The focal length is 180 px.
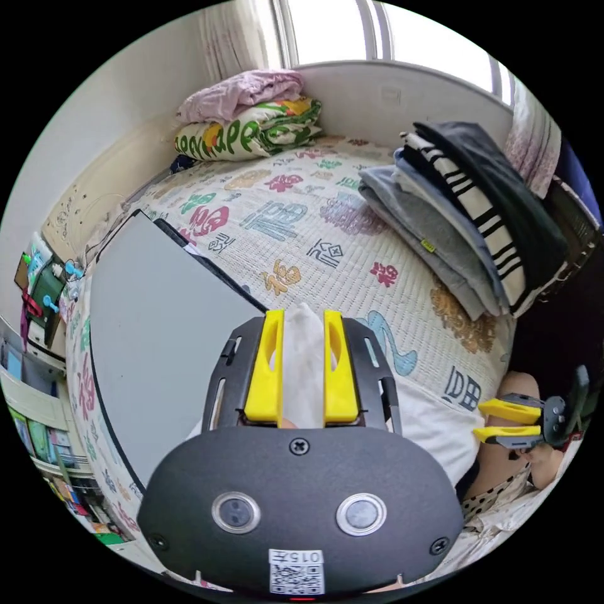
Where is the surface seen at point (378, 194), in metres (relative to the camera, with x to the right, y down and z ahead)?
(0.210, -0.325, 0.421)

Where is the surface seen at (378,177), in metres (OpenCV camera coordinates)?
(0.213, -0.380, 0.404)

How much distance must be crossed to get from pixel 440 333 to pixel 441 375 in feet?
0.29

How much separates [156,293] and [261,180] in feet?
2.23

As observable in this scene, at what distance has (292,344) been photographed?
1.024ft

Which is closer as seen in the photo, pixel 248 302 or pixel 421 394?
pixel 421 394

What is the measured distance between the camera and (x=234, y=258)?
1.497 ft

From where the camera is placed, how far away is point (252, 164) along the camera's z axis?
88.1 centimetres

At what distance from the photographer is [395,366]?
0.970 feet

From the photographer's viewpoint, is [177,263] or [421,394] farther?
[177,263]

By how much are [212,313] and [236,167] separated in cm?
113.2

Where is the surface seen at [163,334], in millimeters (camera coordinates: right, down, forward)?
(-349, 65, 351)

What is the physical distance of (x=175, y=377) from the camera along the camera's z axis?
0.30 metres

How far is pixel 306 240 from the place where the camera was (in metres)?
0.46

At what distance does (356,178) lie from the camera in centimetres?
64.1

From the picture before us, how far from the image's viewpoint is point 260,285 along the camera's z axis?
40.4 centimetres

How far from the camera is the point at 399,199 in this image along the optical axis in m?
0.40

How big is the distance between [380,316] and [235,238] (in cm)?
46.4

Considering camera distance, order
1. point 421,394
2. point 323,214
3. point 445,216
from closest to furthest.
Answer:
1. point 421,394
2. point 445,216
3. point 323,214

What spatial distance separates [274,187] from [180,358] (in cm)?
71.9

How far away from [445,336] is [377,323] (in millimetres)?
163

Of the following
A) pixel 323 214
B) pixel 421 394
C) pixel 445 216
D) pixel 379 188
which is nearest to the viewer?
pixel 421 394

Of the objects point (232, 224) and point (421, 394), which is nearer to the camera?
point (421, 394)
